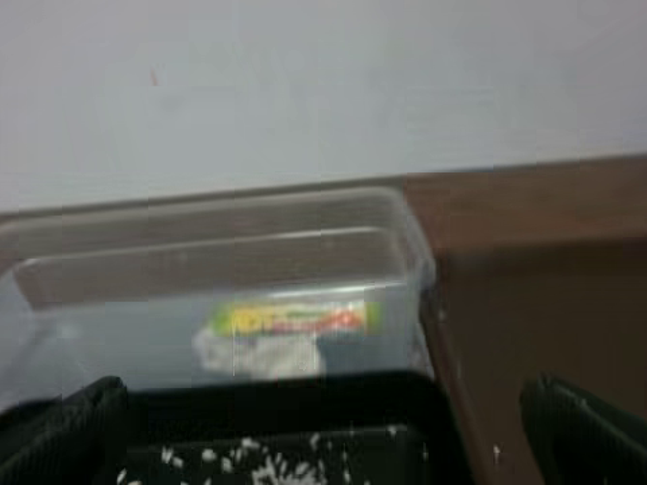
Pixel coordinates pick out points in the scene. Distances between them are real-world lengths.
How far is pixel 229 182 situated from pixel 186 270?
25.3 centimetres

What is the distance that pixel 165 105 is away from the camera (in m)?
0.547

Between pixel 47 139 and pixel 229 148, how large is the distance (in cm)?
23.4

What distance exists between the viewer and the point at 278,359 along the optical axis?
254 millimetres

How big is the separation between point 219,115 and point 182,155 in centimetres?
7.5

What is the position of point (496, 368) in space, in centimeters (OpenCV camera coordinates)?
(12.0, 8.7, 30.2)

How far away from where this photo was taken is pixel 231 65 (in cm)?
52.6

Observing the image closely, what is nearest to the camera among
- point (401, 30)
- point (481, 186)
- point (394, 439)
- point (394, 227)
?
point (394, 439)

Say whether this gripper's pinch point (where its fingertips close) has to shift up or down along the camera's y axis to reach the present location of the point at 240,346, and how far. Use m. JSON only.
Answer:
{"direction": "down", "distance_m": 0.025}

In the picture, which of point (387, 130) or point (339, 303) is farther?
point (387, 130)

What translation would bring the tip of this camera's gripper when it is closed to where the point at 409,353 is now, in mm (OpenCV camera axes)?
(51, 31, 162)

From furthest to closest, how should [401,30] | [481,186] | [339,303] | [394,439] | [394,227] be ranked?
[481,186] > [401,30] > [394,227] > [394,439] > [339,303]

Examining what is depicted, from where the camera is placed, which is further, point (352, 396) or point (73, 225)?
point (73, 225)

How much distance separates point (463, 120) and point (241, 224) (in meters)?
0.363

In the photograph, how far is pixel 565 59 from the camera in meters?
0.538

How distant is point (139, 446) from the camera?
10.76 inches

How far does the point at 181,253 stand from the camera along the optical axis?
36.2 centimetres

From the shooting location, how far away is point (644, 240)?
1.337 ft

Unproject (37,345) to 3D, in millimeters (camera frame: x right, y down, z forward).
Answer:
(-161, 58, 243)

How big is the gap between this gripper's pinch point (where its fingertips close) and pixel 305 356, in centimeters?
16.2

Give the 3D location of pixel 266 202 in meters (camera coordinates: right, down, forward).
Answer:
(-0.044, -0.030, 0.337)

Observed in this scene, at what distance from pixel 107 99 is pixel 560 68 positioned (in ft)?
1.854

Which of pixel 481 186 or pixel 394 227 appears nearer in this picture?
pixel 394 227

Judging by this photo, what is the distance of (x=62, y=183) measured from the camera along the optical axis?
1.951ft

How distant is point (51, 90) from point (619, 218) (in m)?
0.672

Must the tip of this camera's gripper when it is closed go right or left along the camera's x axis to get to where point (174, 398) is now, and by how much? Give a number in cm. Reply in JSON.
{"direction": "left", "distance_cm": 8.8}

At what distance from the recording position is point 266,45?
1.695 ft
